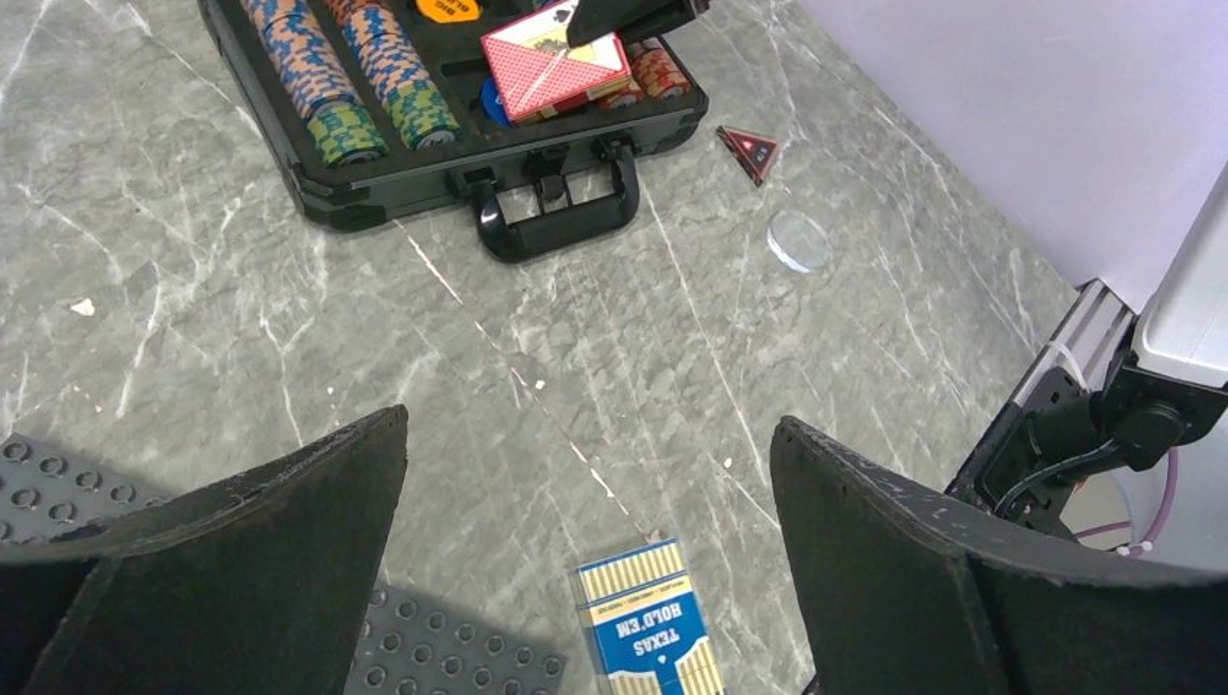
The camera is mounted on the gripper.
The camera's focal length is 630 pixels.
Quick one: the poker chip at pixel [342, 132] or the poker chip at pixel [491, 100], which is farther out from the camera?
The poker chip at pixel [491, 100]
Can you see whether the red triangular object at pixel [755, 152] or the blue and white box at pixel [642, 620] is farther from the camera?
The red triangular object
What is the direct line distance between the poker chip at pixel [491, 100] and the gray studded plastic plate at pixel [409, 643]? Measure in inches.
Approx. 14.2 inches
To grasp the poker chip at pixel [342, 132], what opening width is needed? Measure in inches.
Approx. 1.5 inches
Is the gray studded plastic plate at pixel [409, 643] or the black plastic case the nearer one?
The gray studded plastic plate
